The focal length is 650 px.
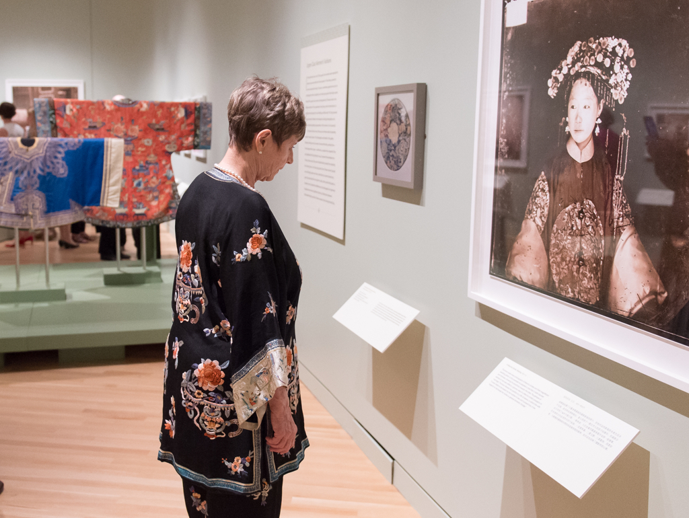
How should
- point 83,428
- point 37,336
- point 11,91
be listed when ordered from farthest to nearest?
point 11,91 > point 37,336 > point 83,428

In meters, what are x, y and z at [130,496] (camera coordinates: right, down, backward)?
(-0.96, 1.06, -2.90)

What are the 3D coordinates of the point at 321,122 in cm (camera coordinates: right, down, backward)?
(-12, -75, -358)

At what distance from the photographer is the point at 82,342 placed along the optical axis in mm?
4523

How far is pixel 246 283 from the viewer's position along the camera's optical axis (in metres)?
1.48

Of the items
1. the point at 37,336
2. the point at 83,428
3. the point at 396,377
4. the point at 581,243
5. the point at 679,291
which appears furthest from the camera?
the point at 37,336

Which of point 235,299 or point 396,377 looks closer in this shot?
point 235,299

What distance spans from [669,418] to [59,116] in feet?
16.1

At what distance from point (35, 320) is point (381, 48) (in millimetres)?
3228

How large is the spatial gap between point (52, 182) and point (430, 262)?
128 inches

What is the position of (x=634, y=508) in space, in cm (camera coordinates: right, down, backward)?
(73, 63, -164)

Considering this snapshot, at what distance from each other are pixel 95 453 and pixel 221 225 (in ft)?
7.55

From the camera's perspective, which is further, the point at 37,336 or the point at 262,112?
the point at 37,336

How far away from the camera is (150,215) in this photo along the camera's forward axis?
5.17 metres

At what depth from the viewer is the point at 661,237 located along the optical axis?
147cm

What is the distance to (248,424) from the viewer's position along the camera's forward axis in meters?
1.61

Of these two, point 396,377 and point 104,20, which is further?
point 104,20

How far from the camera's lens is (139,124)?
5152mm

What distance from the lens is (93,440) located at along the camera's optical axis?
11.3 ft

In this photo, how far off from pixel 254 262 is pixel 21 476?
2284mm

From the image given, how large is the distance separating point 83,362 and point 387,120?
3075 mm

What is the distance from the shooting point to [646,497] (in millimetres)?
1603

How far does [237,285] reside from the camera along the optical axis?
148 centimetres
